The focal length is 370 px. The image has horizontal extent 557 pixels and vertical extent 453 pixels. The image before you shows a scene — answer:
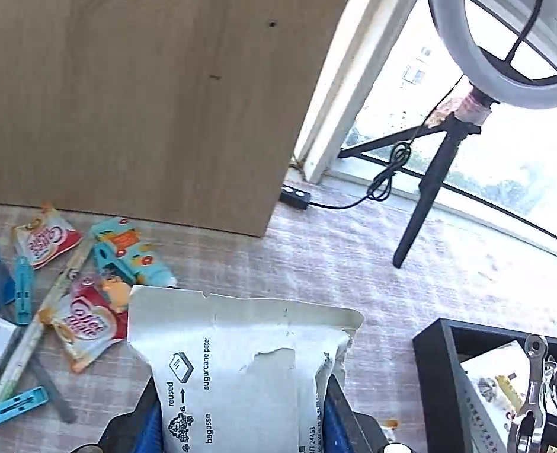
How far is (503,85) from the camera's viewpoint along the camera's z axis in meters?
0.283

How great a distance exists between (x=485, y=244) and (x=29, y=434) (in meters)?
0.642

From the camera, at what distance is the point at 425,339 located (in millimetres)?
332

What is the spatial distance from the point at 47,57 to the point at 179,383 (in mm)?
280

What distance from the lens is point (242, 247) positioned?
0.356 m

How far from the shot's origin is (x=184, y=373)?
0.092 metres

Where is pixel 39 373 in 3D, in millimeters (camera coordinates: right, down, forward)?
(-174, 102, 209)

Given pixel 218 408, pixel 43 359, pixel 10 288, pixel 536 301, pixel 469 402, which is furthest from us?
pixel 536 301

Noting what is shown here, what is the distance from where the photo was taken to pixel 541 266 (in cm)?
58.8

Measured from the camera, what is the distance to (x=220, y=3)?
0.237 meters

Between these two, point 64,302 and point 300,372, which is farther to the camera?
point 64,302

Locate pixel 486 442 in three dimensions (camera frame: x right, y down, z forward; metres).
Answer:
(0.202, 0.189, 0.255)

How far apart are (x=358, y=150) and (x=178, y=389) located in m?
0.424

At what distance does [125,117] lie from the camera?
277 mm

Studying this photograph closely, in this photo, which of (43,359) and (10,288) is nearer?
(43,359)

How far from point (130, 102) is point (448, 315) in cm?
40.2

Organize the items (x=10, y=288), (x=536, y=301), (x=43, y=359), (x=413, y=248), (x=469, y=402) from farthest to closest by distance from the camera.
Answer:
(x=536, y=301)
(x=413, y=248)
(x=469, y=402)
(x=10, y=288)
(x=43, y=359)

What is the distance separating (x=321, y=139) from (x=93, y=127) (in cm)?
25.7

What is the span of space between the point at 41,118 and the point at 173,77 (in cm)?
12.1

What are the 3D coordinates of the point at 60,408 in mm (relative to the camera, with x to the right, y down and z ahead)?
(-153, 124, 199)

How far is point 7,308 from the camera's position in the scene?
0.748 ft

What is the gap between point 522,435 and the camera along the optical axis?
0.563 ft

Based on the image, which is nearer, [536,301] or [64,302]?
[64,302]
